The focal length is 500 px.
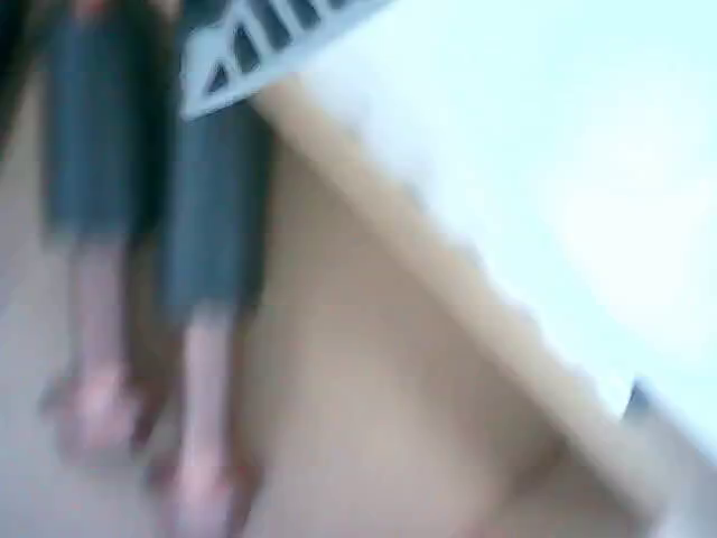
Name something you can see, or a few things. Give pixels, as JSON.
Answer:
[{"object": "box floor", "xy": [370, 405]}]

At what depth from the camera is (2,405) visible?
0.181 m
